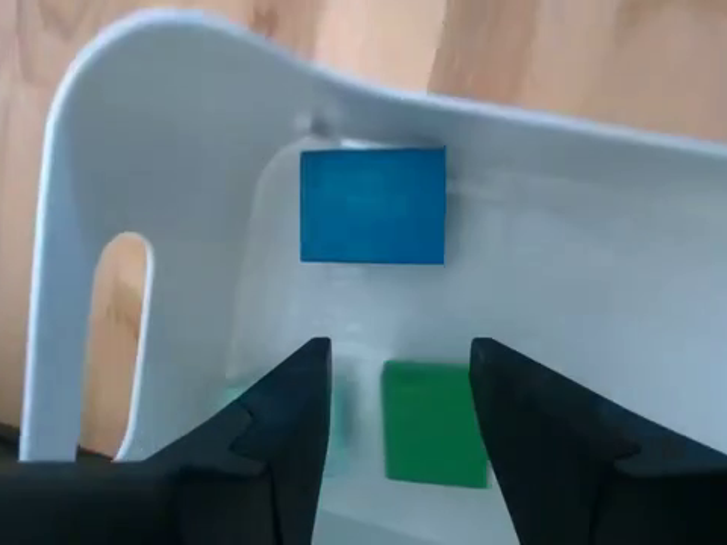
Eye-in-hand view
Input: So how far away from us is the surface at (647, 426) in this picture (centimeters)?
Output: approximately 6.5 cm
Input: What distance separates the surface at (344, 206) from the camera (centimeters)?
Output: approximately 13.2 cm
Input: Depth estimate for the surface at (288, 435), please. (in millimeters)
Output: approximately 67 mm
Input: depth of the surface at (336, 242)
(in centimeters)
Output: approximately 13.5 cm
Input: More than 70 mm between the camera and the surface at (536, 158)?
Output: yes
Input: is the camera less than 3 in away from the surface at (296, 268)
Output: no
